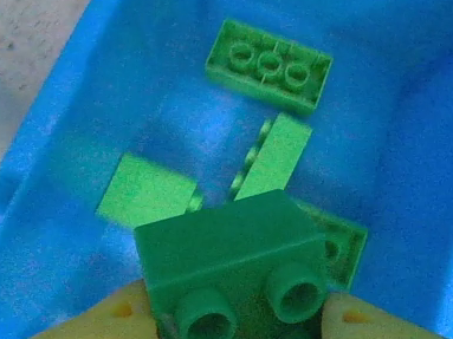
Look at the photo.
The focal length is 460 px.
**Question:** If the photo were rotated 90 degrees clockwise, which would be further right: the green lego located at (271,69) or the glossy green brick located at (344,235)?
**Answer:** the green lego

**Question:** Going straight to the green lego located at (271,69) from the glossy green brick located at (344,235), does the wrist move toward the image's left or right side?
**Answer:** left

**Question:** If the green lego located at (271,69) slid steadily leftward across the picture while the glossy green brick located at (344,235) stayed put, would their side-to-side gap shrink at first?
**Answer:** no

